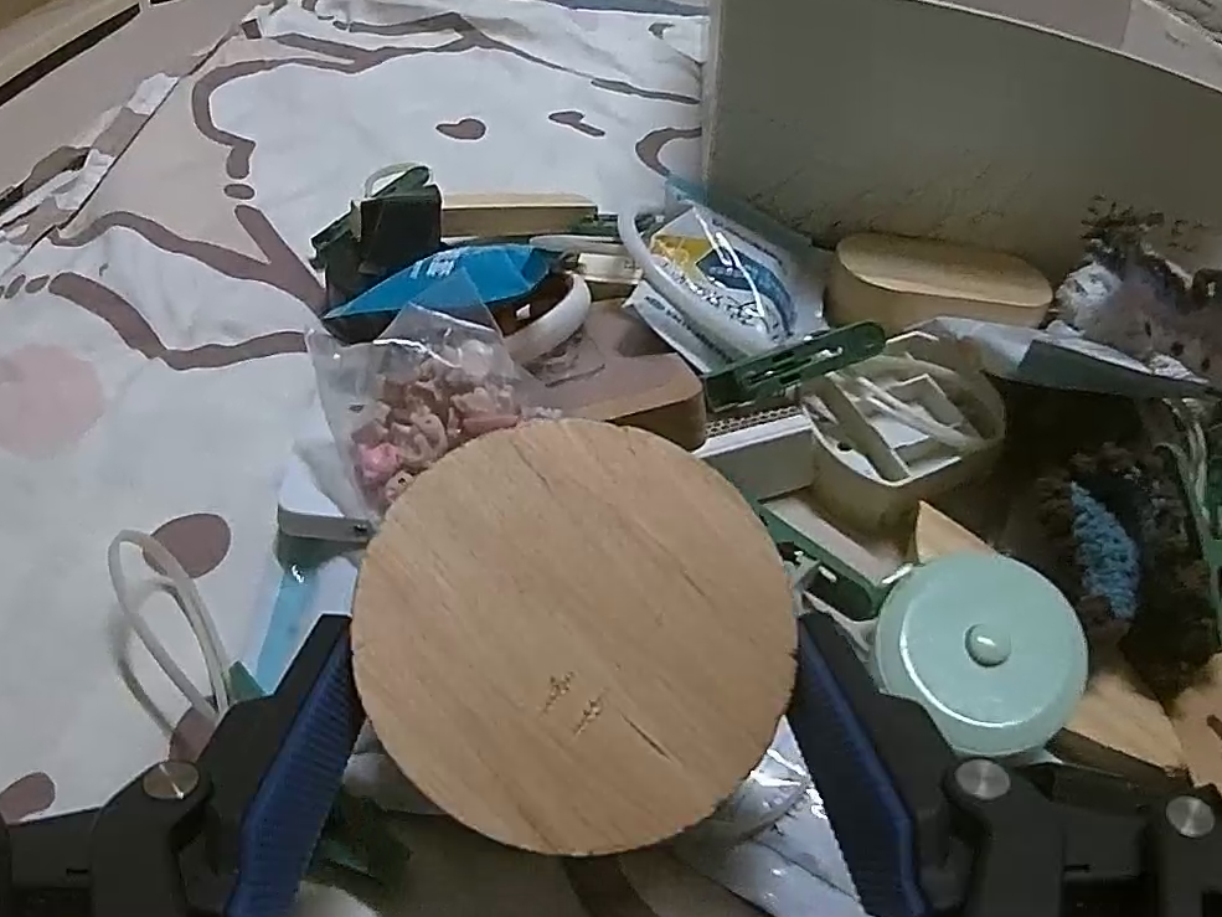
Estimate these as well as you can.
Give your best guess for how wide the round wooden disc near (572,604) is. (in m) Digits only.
0.063
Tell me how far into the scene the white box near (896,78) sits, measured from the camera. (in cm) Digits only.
21.3
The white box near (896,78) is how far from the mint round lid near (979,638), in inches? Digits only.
7.0
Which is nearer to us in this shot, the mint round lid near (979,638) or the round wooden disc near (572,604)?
round wooden disc
